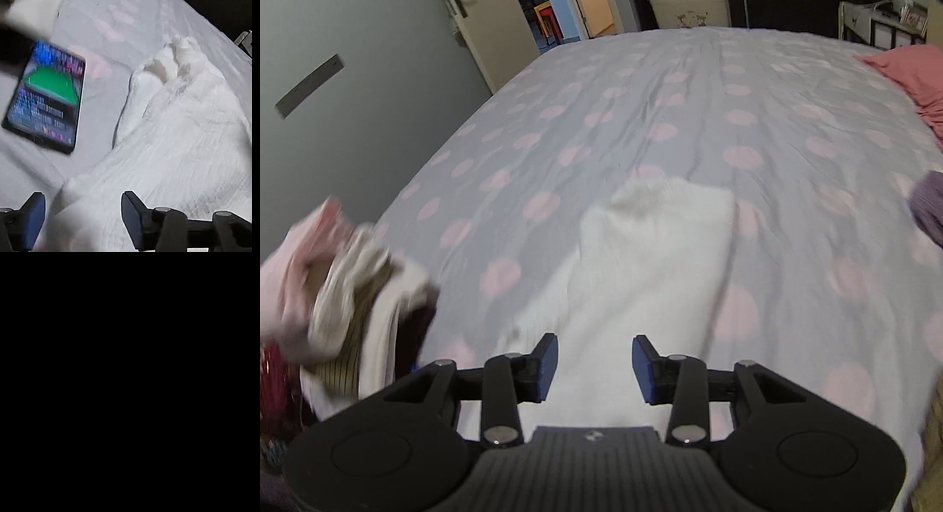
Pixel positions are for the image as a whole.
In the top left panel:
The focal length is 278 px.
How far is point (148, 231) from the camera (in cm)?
9.6
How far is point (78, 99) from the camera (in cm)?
31.2
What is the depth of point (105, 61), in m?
0.41
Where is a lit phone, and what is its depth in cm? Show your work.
Position in the image: (49, 97)
Edges: (17, 83), (79, 108)
Apparent size = sqrt((79 - 17)^2 + (108 - 83)^2) = 67 px
Physical size: about 7.3 cm
Depth = focal length * physical size / apparent size = 278 * 7.3 / 67 = 30.3 cm
